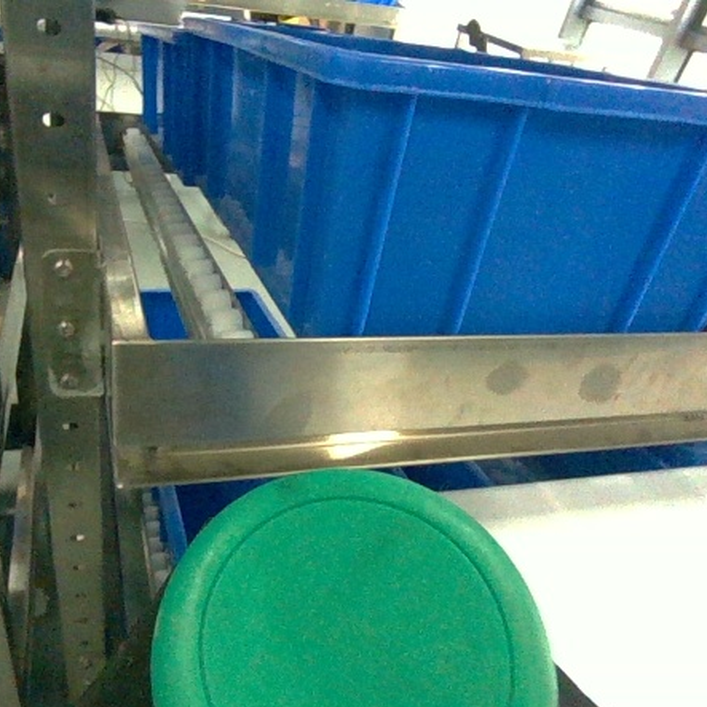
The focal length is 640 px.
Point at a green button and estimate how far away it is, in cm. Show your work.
Pixel: (348, 623)
Edges: (158, 618), (538, 618)
Size in pixels = 538 − 158 = 380 px
True size ≈ 3.9 cm
Depth = focal length × true size / size in pixels = 640 × 3.9 / 380 = 6.6 cm
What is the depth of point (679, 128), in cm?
36.5
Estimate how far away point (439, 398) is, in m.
0.412
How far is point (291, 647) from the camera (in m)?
0.065
